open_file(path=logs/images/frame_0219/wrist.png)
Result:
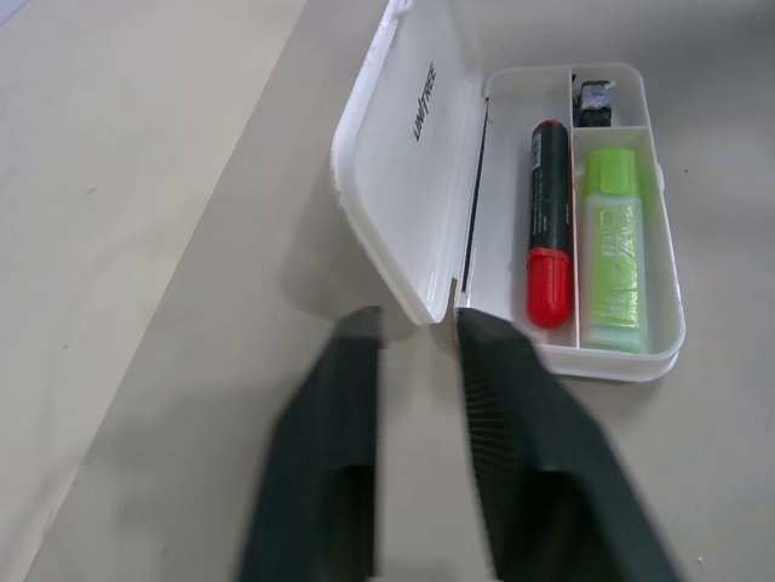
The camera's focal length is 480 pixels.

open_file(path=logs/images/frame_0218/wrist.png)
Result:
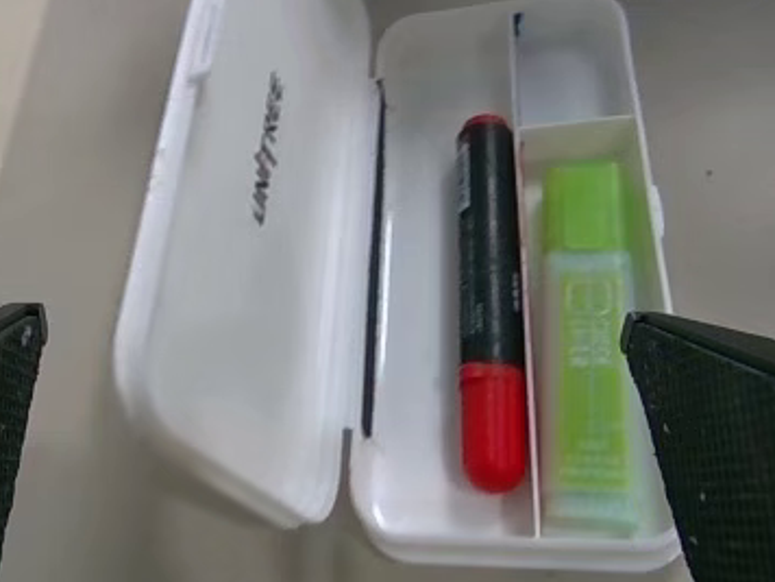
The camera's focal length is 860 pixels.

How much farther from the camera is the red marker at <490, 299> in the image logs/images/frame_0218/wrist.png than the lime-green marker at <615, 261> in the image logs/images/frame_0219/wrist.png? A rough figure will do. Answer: 0.04 meters
